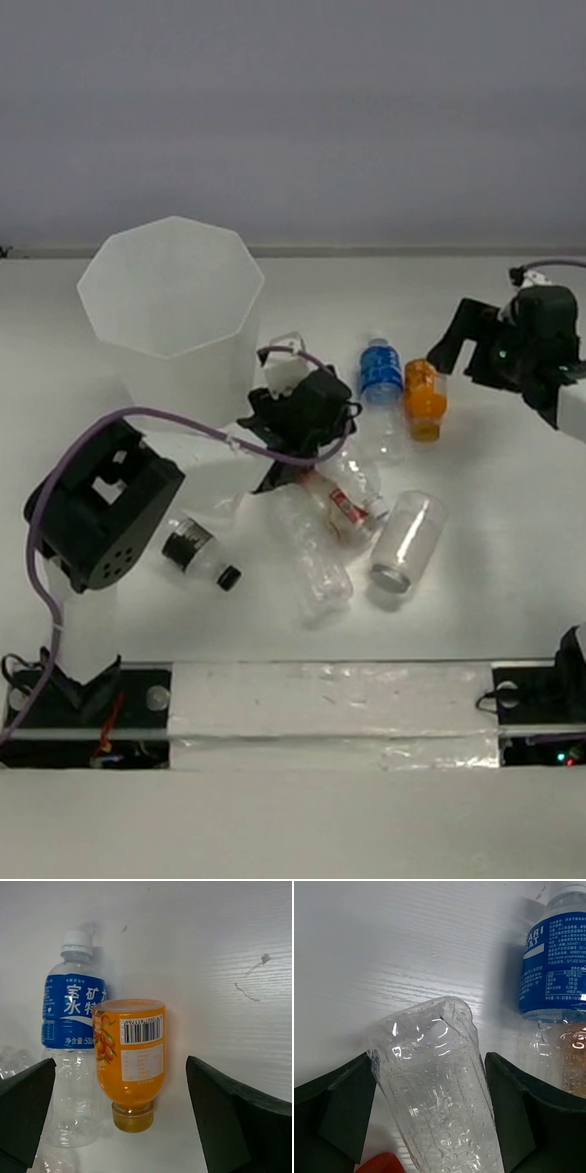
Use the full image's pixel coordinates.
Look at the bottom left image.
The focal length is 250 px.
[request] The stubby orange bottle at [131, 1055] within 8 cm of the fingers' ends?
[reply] Yes
